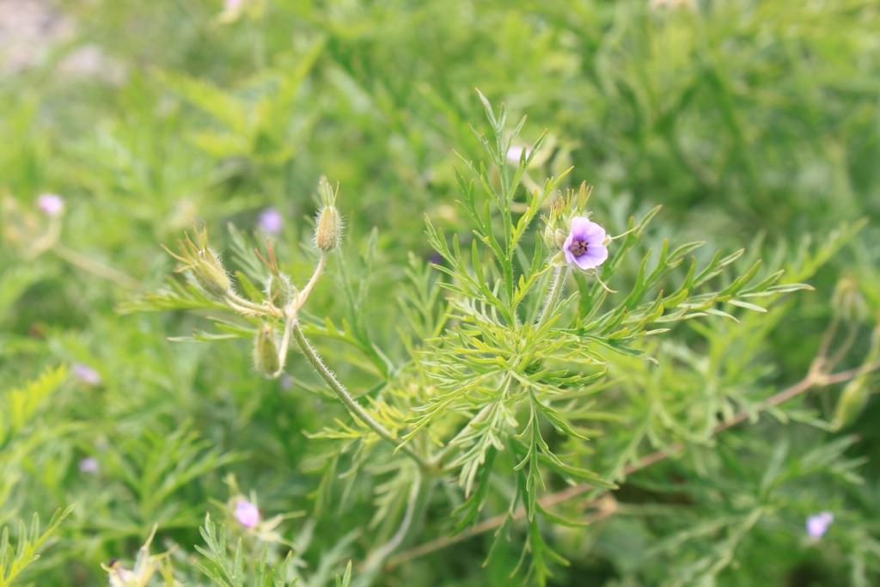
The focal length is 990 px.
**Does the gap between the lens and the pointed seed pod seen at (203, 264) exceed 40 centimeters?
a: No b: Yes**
a

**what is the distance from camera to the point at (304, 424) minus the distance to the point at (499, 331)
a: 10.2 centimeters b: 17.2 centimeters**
a

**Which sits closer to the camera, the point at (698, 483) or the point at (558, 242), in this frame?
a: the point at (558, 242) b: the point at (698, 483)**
a

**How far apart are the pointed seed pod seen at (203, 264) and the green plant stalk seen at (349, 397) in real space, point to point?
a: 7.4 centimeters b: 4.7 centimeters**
b

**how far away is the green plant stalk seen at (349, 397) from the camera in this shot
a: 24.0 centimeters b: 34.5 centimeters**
a

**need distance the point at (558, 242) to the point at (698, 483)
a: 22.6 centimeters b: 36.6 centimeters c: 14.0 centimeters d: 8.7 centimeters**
c

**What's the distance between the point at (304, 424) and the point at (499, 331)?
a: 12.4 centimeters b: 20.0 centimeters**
a

